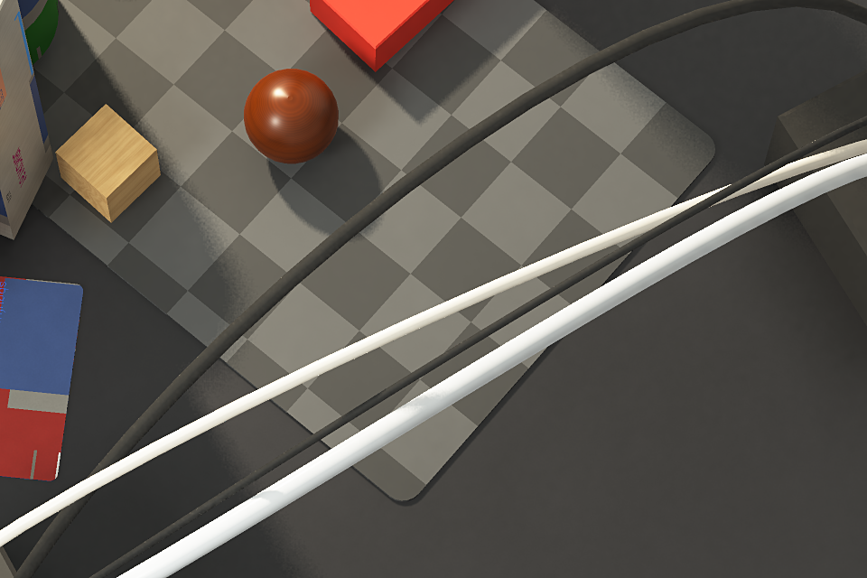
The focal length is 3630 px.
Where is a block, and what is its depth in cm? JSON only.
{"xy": [108, 163], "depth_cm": 150.2}
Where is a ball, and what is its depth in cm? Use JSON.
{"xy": [291, 116], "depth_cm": 150.1}
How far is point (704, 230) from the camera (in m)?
1.360
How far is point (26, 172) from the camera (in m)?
1.497
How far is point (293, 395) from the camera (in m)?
1.502
